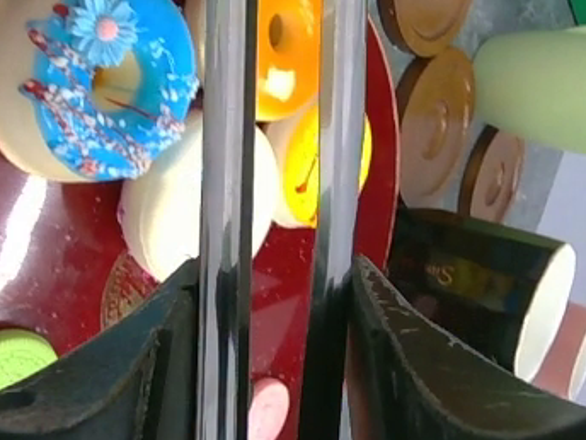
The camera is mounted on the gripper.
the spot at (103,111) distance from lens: 19.4 centimetres.
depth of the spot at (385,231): 38.4 centimetres.
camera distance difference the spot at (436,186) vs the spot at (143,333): 36.2 centimetres.
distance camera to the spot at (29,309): 22.8 centimetres.
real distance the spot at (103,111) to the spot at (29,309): 7.9 centimetres.
